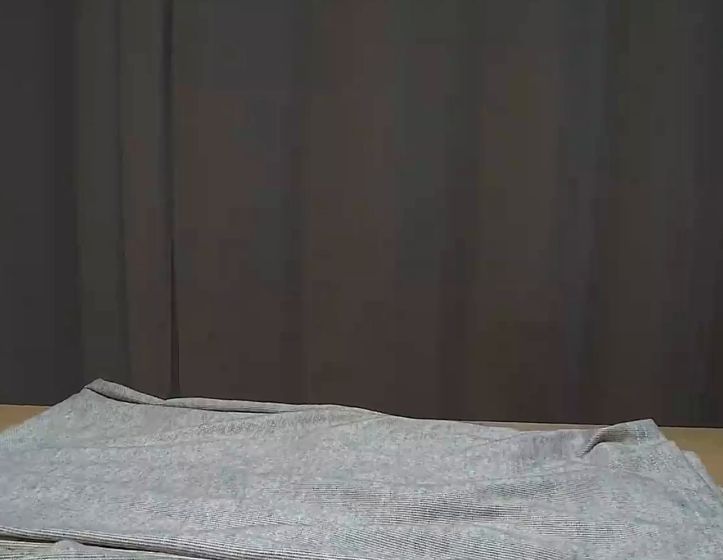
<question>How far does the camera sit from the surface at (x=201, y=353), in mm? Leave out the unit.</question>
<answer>1000</answer>
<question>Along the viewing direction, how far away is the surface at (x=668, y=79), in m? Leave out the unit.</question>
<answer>0.948</answer>
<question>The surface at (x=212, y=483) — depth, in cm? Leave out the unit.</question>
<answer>34.1</answer>
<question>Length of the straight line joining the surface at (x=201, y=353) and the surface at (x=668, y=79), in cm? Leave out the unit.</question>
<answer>83.4</answer>
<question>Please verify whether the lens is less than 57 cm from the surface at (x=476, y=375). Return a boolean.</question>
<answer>false</answer>
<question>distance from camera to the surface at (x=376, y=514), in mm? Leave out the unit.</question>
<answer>307</answer>
